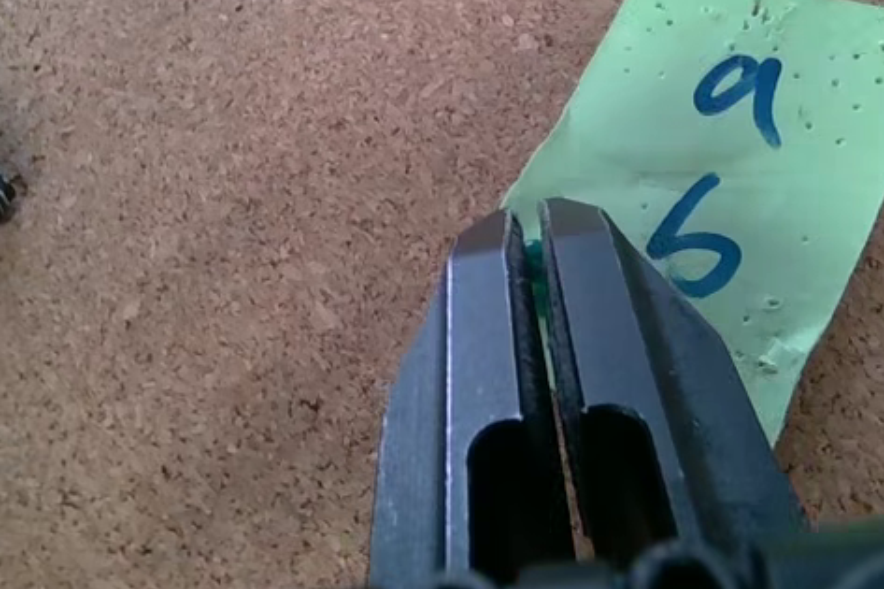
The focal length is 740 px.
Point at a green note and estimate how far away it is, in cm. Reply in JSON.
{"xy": [741, 174], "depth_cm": 12.3}
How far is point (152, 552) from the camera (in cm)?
11.0
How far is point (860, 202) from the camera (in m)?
0.12
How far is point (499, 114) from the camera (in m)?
0.14
